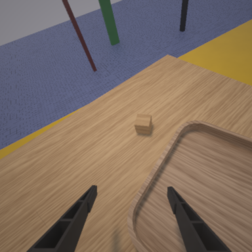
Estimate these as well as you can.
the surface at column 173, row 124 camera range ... 26.3 centimetres
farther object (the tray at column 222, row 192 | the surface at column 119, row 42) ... the surface at column 119, row 42
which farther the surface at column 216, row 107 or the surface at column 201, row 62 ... the surface at column 201, row 62
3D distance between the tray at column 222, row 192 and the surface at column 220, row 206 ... 1.9 centimetres
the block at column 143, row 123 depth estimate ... 24.6 centimetres
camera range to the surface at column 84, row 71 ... 185.0 centimetres
